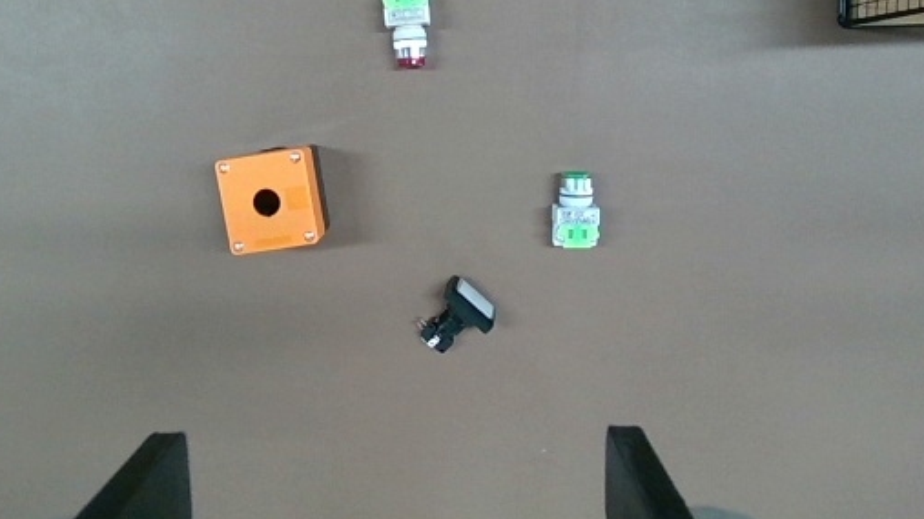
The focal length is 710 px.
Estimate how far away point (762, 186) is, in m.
0.623
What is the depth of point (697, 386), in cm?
64.4
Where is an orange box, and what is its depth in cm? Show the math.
Location: (272, 188)
Edge pixels: (222, 208), (321, 192)
Apparent size = √((321 − 222)² + (208 − 192)²) = 100 px
True size ≈ 7.9 cm
Distance from the camera = focal length × true size ÷ apparent size = 710 × 7.9 ÷ 100 = 56.1 cm
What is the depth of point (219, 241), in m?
0.625
